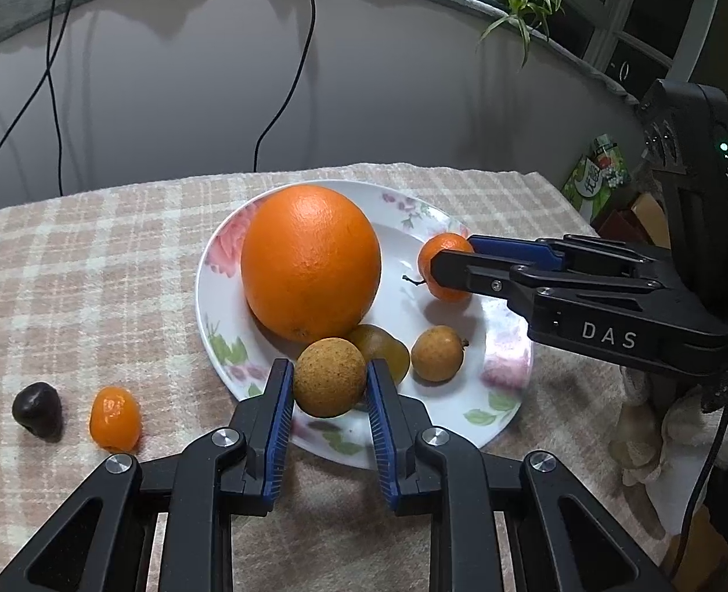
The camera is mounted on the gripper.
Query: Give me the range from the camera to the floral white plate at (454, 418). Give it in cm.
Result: About 15.3 cm.
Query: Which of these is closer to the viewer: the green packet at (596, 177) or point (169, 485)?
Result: Point (169, 485).
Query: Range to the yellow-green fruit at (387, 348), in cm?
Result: About 15.5 cm.
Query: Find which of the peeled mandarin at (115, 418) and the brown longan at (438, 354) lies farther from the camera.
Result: The brown longan.
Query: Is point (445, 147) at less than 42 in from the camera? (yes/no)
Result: Yes.
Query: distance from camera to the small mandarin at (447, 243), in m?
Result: About 0.186 m.
